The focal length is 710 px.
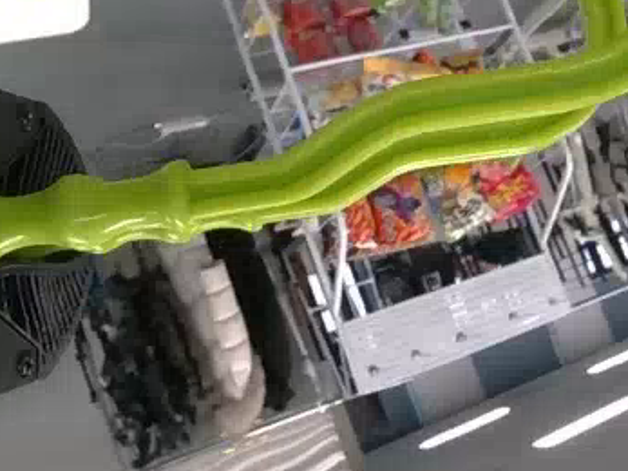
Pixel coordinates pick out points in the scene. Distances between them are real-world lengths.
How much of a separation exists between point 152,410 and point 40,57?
66.26 inches

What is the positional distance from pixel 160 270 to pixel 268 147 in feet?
3.158

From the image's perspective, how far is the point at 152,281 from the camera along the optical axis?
3.568 m

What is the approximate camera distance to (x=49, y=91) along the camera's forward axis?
285.4 cm

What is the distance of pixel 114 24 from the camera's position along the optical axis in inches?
101.18

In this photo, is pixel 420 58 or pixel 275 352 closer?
pixel 420 58

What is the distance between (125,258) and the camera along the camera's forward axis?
366.2 centimetres

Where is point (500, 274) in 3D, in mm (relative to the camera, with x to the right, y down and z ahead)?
(541, 113, 2048)

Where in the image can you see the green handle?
(281,187)

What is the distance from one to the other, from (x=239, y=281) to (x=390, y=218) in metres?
1.909

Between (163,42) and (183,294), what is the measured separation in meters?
1.327

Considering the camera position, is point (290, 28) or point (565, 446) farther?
point (565, 446)

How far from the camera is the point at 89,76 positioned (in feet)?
9.375

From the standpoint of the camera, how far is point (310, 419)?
411.1cm

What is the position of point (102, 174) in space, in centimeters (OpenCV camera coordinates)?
(-112.5, -32.3, 381.9)

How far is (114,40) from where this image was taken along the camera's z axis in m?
2.669

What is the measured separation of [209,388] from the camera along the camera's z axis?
3.853 m

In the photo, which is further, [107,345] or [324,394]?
[324,394]
